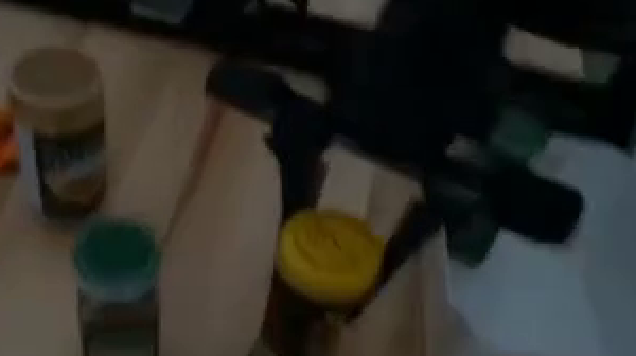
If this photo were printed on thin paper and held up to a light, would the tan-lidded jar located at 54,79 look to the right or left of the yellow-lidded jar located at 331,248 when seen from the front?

left

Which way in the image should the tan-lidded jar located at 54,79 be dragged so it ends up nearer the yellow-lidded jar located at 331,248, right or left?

right

